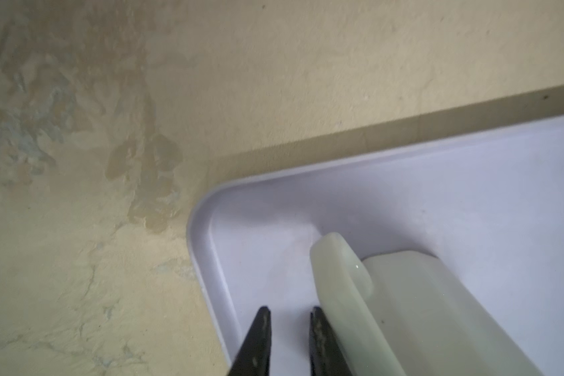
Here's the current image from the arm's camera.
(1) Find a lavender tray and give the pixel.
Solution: (470, 190)
